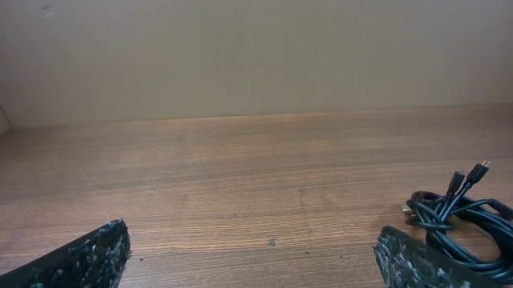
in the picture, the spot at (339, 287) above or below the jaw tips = below
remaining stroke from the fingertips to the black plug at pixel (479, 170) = 16.7cm
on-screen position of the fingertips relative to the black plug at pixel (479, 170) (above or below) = below
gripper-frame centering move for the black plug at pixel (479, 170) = 24.1cm right, 7.5cm down
